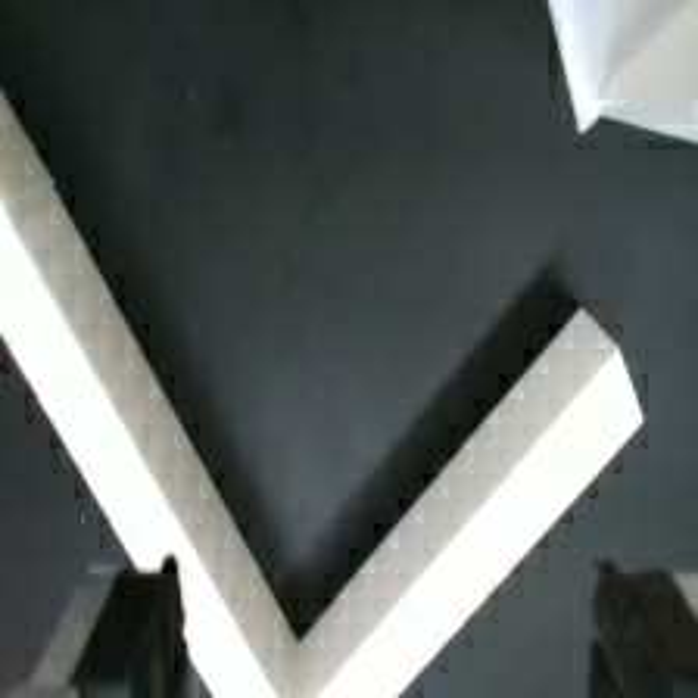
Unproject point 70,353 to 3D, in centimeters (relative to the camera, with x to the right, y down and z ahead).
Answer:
(-9.9, 0.2, 17.2)

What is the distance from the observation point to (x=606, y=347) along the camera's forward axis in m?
0.183

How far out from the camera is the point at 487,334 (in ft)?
0.683

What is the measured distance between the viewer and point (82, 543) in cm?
21.9

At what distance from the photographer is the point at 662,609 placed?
0.076 metres

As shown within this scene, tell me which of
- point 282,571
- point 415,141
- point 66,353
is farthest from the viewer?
point 282,571

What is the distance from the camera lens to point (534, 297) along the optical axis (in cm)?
20.6

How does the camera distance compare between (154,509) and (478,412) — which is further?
(478,412)

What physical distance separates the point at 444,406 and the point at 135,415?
0.408ft

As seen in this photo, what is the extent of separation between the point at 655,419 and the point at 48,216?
0.252 metres

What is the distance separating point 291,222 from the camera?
0.647 feet

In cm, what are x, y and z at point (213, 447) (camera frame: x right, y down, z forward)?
(-6.1, 2.5, 21.4)

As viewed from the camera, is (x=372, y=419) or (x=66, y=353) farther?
(x=372, y=419)

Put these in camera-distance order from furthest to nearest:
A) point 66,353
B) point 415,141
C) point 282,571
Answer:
point 282,571
point 415,141
point 66,353

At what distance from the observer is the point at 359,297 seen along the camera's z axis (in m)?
0.204

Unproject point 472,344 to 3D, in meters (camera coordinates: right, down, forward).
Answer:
(0.050, 0.000, 0.209)

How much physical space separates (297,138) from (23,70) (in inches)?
4.06

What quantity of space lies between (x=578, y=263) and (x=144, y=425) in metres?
0.177

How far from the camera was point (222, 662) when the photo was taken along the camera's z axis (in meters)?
0.198

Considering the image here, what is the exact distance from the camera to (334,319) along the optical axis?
0.673 feet

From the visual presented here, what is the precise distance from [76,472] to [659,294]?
9.90 inches

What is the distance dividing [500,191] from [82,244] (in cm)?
16.6

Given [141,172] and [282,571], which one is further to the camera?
[282,571]
